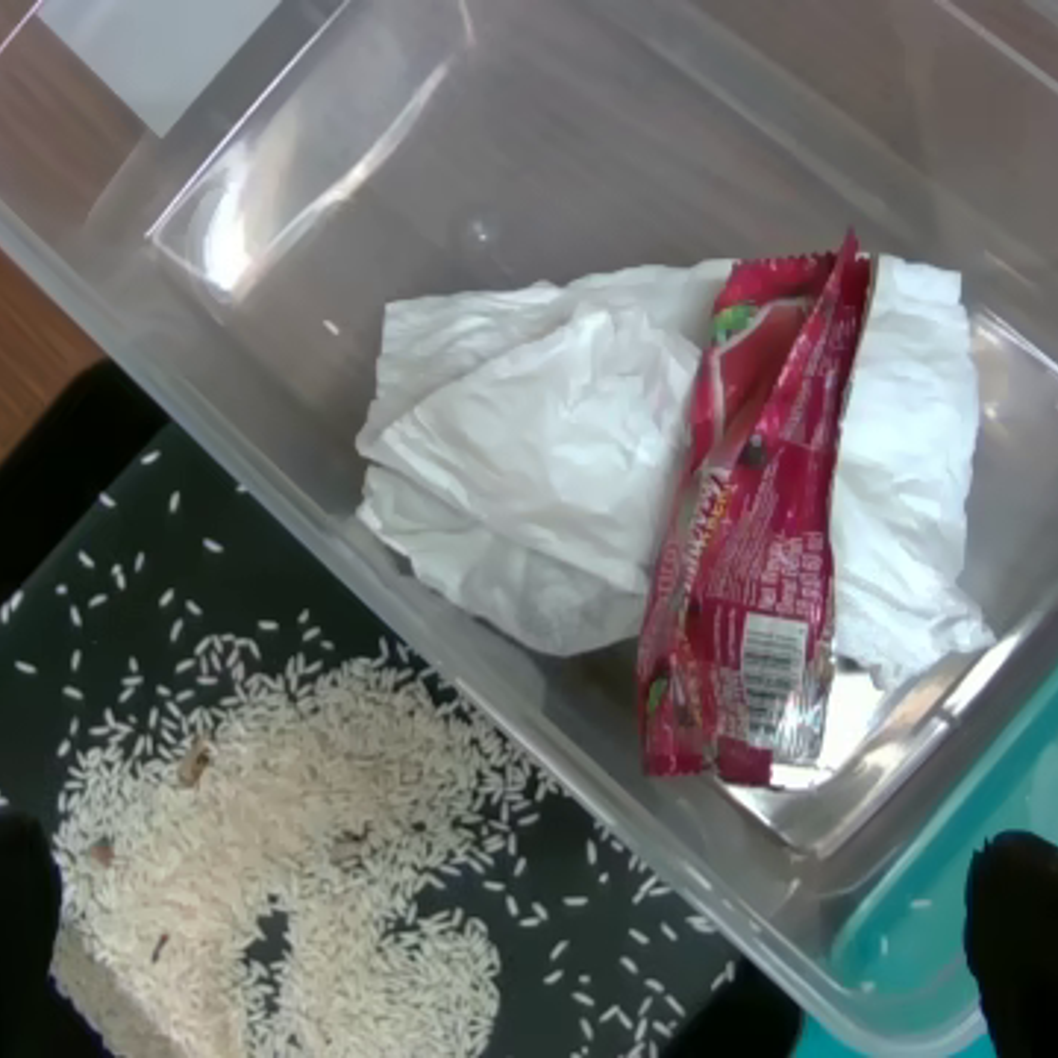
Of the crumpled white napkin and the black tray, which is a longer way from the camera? black tray
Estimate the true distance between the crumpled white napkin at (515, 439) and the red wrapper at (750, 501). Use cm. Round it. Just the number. 6
